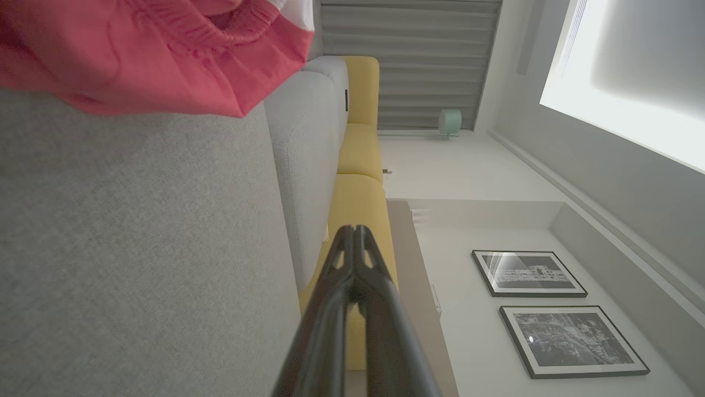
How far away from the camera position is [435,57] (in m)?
3.370

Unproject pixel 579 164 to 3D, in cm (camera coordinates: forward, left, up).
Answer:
(232.0, -200.9, 41.3)

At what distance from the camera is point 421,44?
3292mm

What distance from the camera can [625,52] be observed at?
1818 millimetres

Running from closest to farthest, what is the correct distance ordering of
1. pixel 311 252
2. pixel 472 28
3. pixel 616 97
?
pixel 311 252 < pixel 616 97 < pixel 472 28

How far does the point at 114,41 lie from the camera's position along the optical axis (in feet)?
0.262

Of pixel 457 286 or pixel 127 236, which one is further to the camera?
pixel 457 286

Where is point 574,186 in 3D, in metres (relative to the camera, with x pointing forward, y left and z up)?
(2.335, -1.977, 0.218)

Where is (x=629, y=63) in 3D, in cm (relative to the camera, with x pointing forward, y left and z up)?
(178.8, -197.2, 104.5)

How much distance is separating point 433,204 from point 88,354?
2.206 m

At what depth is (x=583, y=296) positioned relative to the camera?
5.484ft

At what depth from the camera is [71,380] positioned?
0.116m

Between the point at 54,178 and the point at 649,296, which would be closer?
the point at 54,178

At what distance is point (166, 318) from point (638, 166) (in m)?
2.715

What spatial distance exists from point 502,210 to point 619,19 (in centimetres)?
164.4

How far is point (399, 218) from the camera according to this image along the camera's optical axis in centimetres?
196.2

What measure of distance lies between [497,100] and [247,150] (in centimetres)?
414.0

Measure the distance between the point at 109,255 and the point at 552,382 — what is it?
1.768 m

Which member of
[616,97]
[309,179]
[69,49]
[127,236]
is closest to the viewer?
[69,49]

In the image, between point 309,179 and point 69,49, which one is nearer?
point 69,49

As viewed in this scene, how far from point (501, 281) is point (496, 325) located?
1.106 feet

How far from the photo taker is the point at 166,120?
0.170 metres

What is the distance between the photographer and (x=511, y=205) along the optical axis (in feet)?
7.163
